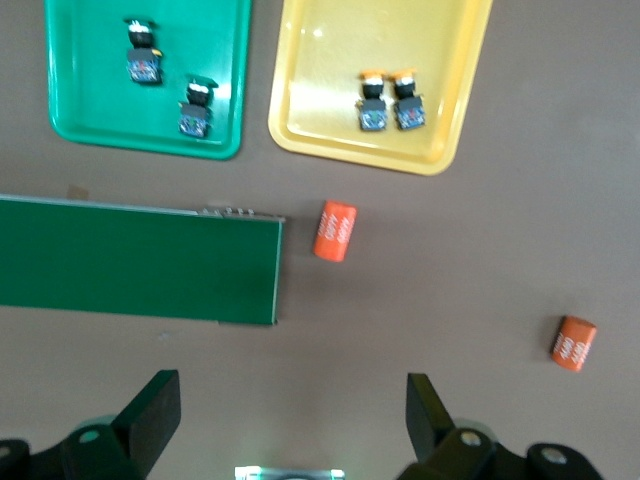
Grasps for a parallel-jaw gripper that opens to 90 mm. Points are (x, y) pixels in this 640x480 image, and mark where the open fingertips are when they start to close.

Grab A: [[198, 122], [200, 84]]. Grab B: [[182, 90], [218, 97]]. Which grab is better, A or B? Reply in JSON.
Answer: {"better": "B", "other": "too_narrow"}

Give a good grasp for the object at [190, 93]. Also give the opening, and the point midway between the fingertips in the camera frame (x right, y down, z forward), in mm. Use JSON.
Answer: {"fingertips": [[179, 103], [218, 111]], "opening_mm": 55, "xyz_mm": [-172, -187, 534]}

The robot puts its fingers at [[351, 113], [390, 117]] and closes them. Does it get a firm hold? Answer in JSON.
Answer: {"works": true}

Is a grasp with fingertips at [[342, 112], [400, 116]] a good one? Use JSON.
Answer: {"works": false, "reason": "blocked"}

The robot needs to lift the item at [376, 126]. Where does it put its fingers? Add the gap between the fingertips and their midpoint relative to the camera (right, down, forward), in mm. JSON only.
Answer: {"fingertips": [[351, 116], [390, 115]], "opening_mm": 56, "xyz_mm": [69, -180, 550]}

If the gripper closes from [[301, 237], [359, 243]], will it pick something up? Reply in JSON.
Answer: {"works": true}

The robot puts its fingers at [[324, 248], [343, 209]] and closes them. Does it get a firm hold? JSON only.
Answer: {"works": false, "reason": "too_narrow"}

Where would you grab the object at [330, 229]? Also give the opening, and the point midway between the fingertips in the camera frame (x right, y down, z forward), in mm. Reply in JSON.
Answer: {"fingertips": [[312, 224], [354, 233]], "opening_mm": 65, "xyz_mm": [17, -19, 584]}

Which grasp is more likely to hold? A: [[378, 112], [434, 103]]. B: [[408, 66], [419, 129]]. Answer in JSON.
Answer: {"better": "B", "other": "blocked"}

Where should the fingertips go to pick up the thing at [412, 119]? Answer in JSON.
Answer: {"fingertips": [[392, 69], [414, 131]]}

